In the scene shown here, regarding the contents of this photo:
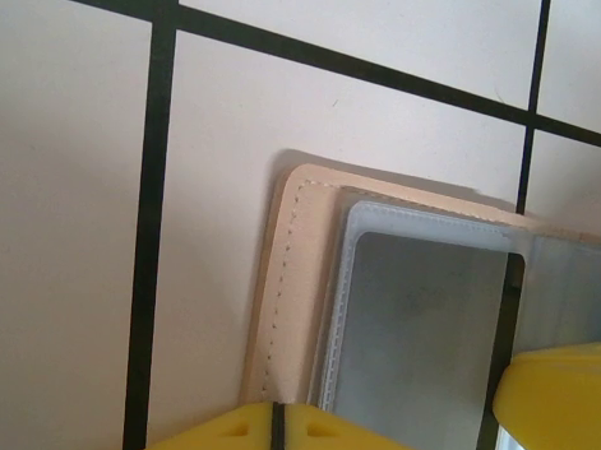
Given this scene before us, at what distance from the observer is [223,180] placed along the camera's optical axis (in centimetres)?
8.7

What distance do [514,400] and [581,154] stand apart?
0.075 meters

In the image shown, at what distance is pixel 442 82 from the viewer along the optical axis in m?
0.116

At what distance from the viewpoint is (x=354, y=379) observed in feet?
0.329

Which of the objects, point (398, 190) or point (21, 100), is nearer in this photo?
point (21, 100)

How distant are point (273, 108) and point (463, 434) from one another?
9.0 centimetres

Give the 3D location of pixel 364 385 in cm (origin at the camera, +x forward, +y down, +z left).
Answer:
(10.2, 3.3, -1.3)

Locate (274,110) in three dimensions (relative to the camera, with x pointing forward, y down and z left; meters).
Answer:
(0.092, -0.021, 0.005)

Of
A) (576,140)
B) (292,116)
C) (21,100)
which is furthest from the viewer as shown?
(576,140)

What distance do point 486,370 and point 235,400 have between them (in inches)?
2.68

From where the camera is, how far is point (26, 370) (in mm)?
71

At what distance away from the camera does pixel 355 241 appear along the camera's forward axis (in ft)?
0.323

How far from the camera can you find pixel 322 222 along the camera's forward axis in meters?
0.096

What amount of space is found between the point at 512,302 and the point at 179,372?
88 mm

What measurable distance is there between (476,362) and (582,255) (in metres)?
0.053

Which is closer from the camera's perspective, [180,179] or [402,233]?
[180,179]

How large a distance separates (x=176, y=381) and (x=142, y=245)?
0.080 feet

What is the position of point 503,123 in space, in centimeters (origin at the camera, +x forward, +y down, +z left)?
(12.9, -2.5, -5.0)

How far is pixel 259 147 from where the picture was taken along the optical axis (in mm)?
90

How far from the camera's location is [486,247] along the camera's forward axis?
4.84 inches

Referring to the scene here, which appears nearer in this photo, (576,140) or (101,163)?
(101,163)

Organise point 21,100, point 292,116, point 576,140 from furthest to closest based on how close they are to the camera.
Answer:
1. point 576,140
2. point 292,116
3. point 21,100

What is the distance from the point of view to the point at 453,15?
11.6 cm
